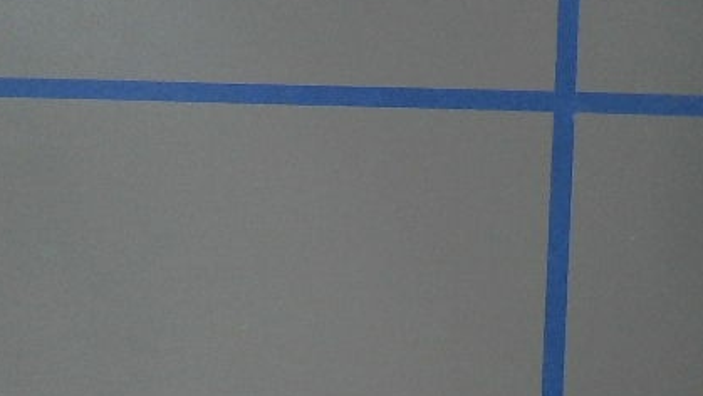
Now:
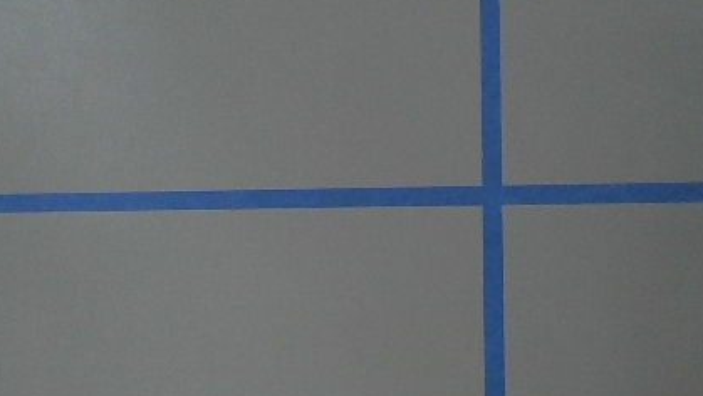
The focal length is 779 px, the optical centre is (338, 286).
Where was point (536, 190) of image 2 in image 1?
[611, 99]
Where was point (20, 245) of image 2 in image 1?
[66, 133]
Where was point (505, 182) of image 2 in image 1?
[578, 88]
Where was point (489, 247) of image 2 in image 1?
[557, 156]
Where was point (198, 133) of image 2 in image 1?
[257, 23]
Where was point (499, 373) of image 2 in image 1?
[560, 288]
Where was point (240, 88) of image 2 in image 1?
out of view
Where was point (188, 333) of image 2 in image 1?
[238, 232]
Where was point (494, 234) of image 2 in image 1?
[563, 143]
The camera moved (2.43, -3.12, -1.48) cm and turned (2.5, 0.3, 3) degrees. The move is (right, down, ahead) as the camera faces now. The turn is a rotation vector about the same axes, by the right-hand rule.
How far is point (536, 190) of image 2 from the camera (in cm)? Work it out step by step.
Match in image 1: (611, 99)
Lens distortion: small
With the camera's turn undone = (611, 99) rotated by (-2.5, -0.3, -3) degrees = (595, 121)
Shift in y = 121 − 190 = -69 px
Pixels from centre = 121 − 286 = -165 px
Depth = (focal length × move down − pixels from centre × move ahead) ÷ shift = (779 × (-3.12) − (-165) × (-1.48)) ÷ (-69) = (-2430.48 − 244.2) ÷ (-69) = -2674.68 ÷ (-69) = 38.8 cm
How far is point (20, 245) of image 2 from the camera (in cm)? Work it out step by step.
Match in image 1: (66, 133)
Lens distortion: small
With the camera's turn undone = (66, 133) rotated by (-2.5, -0.3, -3) degrees = (57, 182)
Shift in y = 182 − 245 = -63 px
Pixels from centre = 182 − 286 = -104 px
Depth = (focal length × move down − pixels from centre × move ahead) ÷ shift = (779 × (-3.12) − (-104) × (-1.48)) ÷ (-63) = (-2430.48 − 153.92) ÷ (-63) = -2584.4 ÷ (-63) = 41.0 cm
